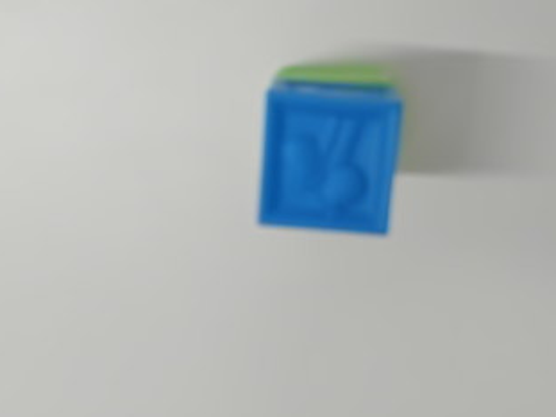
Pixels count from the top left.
Could you estimate how far the spot at pixel [40, 360] is from the camera? Use a full sentence.
Along the camera's viewing axis, the spot at pixel [40, 360] is 0.496 metres out.
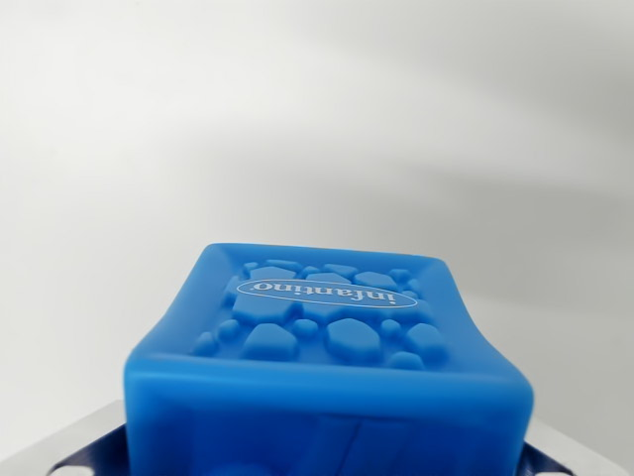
Could you estimate how far the spot at pixel [422, 384] is from the camera? Use a full sentence.
Along the camera's viewing axis, the spot at pixel [422, 384] is 0.072 metres out.
